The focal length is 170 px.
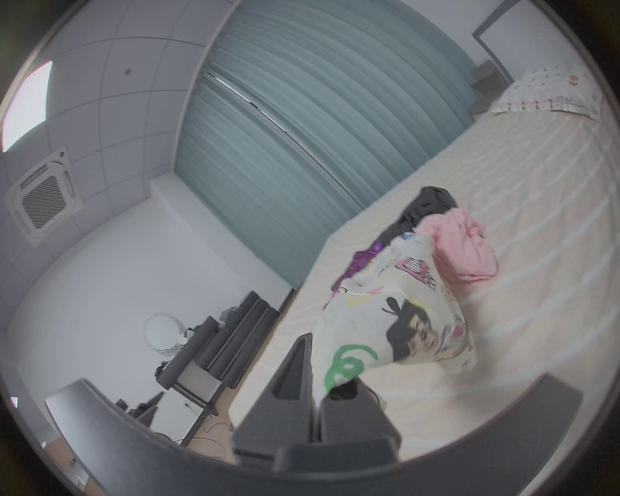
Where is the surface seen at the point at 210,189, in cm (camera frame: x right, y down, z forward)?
(-142.9, -84.8, 211.7)

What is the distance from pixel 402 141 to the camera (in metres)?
1.09

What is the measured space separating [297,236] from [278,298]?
3.358 feet

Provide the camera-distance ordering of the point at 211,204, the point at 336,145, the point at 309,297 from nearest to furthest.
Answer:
1. the point at 309,297
2. the point at 336,145
3. the point at 211,204

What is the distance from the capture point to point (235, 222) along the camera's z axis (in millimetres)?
2305

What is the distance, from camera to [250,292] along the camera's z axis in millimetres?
2215

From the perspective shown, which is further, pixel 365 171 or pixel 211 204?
pixel 211 204

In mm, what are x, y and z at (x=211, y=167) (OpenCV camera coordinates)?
(-1308, -1080, 1895)

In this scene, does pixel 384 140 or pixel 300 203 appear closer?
pixel 384 140

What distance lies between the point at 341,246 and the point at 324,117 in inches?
43.80

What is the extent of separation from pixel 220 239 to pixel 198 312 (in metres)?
1.07

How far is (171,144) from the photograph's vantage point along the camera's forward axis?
1.78 metres

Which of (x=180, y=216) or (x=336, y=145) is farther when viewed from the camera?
(x=180, y=216)

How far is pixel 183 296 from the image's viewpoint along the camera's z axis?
1.90 meters

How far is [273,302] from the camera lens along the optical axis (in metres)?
2.33

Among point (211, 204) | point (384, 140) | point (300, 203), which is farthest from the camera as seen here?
point (211, 204)

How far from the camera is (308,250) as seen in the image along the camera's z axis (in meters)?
2.08

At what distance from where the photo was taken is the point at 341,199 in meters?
1.56

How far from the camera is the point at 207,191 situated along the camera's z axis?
7.102 feet

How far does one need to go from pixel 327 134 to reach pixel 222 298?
2.44m

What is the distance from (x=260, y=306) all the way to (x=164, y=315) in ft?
4.27

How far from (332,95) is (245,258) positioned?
7.332ft

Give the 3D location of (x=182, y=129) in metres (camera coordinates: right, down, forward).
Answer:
(-1.807, -1.691, 1.692)
